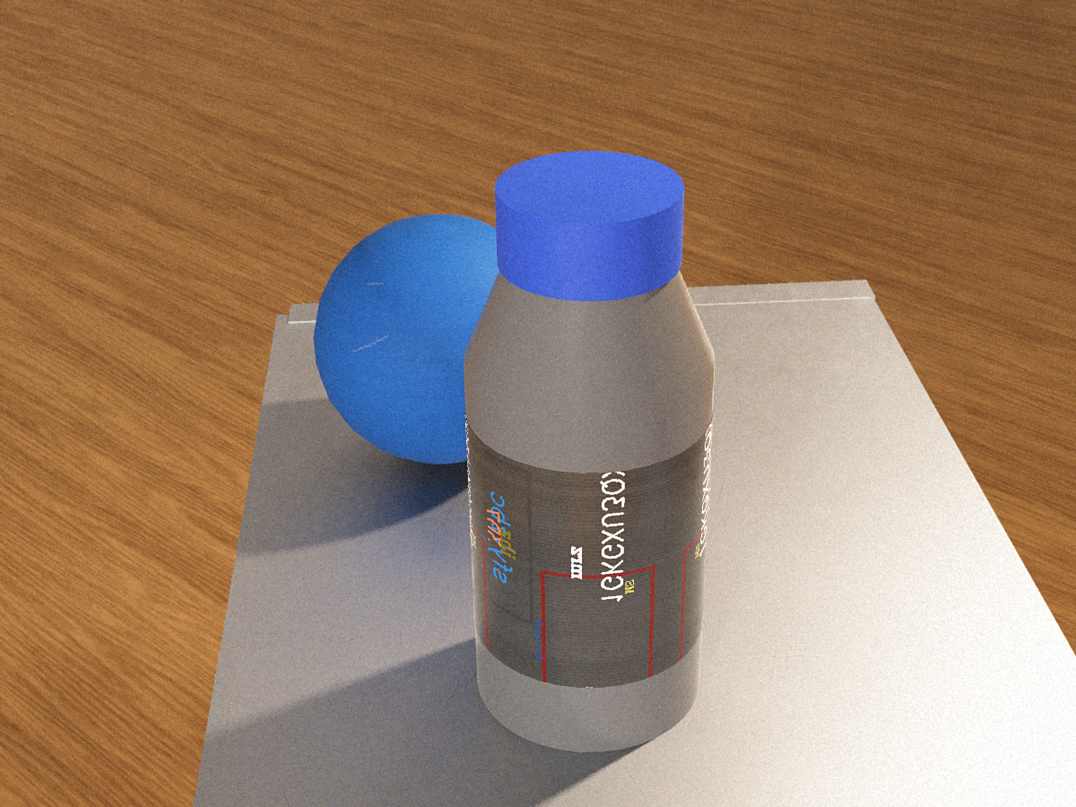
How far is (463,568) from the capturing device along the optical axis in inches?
12.97

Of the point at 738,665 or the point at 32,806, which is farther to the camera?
the point at 32,806

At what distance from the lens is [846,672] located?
0.30m

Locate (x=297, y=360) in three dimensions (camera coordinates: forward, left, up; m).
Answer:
(0.409, 0.063, 0.011)

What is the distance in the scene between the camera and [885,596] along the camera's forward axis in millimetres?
319

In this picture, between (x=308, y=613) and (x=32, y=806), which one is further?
(x=32, y=806)

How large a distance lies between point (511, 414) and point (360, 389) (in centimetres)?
9.3

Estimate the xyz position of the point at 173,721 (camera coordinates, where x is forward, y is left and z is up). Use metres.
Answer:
(1.067, 0.248, -0.216)

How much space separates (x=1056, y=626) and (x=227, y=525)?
1.02 metres

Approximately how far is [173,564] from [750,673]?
0.98 m

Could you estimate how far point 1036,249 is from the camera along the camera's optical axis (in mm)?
1700

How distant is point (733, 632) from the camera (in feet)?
1.02

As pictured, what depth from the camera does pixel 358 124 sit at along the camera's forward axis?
2067 mm

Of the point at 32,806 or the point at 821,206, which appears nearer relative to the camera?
the point at 32,806

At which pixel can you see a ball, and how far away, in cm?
(406, 333), 33.0 cm

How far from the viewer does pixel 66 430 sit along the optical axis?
4.594ft

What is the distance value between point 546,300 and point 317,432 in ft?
0.48

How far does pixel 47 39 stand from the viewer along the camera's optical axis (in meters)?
2.41
